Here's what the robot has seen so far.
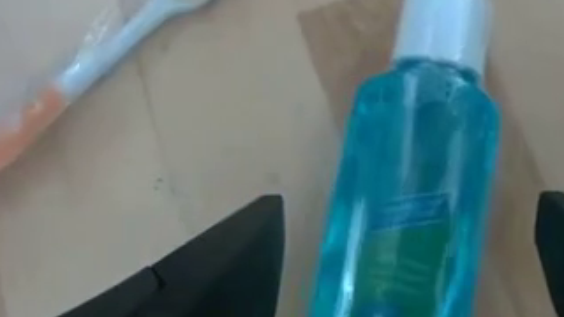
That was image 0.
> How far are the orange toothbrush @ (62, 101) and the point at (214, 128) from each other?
1.4 inches.
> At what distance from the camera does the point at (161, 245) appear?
5.7 inches.
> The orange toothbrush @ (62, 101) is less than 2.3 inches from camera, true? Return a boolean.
False
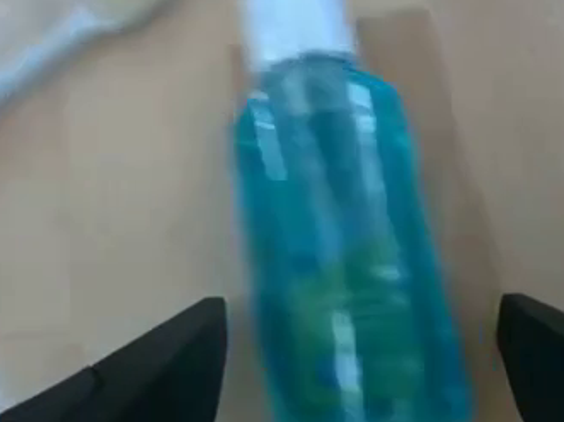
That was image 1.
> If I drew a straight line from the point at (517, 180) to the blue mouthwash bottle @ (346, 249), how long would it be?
1.9 inches.
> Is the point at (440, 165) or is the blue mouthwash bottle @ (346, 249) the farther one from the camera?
The point at (440, 165).
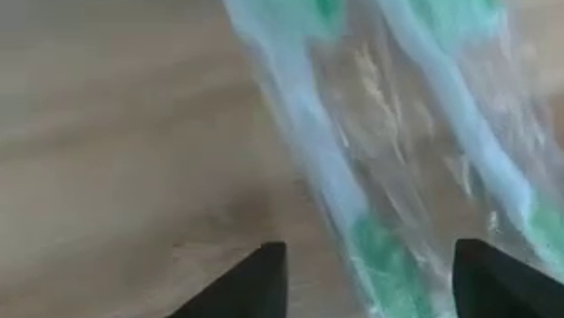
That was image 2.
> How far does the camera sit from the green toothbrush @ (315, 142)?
4.3 inches.
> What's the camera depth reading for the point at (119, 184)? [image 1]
5.0 inches.
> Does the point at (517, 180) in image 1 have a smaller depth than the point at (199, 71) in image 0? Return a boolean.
True
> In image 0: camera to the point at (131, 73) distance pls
6.0 inches.
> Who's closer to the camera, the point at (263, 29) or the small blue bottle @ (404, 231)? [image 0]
The small blue bottle @ (404, 231).
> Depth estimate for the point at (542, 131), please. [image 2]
4.5 inches.
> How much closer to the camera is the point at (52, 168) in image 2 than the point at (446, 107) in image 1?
0.9 inches.
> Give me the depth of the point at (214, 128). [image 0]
5.9 inches.
